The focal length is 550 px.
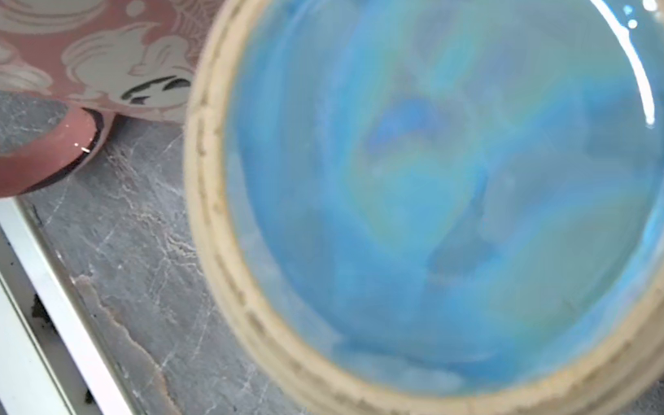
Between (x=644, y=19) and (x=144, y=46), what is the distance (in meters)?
0.120

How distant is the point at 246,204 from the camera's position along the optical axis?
8.3 cm

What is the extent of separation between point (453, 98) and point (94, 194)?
18.9 centimetres

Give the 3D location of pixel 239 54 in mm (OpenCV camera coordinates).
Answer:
(-12, -21, 84)

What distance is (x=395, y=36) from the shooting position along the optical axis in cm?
7.8

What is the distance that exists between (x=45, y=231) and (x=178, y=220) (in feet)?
0.179

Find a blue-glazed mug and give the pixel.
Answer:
(465,158)

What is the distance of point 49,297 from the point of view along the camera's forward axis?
24.0 centimetres

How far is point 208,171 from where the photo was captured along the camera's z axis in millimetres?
84

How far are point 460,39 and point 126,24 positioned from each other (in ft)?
0.299

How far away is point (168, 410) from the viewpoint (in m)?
0.222

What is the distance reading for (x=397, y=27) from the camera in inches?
3.05

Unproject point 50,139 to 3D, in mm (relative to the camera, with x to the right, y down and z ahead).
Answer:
(-95, -25, 226)

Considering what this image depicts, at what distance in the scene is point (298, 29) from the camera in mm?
82

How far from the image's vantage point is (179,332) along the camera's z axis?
221 mm
